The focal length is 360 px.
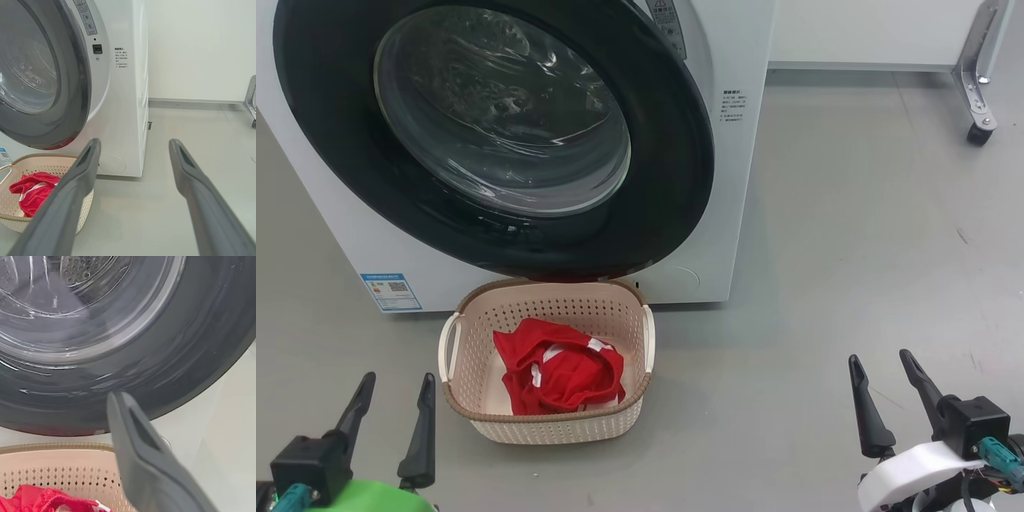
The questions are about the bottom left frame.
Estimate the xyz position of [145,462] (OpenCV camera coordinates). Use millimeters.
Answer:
(3, 18, 88)

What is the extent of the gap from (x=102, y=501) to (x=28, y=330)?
31.1 cm

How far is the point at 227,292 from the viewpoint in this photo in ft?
1.26

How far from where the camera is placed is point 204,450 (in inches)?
32.80

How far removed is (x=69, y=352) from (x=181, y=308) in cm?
15.5

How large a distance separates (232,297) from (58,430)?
0.845ft

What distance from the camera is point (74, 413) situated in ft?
1.52

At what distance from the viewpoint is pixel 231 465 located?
81.7 centimetres

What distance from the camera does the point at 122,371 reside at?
460mm

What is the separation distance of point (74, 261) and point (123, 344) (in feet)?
0.41

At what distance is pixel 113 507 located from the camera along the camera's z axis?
62.4cm

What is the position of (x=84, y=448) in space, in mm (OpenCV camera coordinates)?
(-68, 100, 583)

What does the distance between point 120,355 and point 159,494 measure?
0.38m

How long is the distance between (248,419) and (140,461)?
2.989 ft

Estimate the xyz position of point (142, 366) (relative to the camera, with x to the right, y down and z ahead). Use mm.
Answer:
(16, -20, 449)

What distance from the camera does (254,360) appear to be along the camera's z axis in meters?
1.20

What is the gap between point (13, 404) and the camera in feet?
1.51

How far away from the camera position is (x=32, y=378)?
0.47 meters
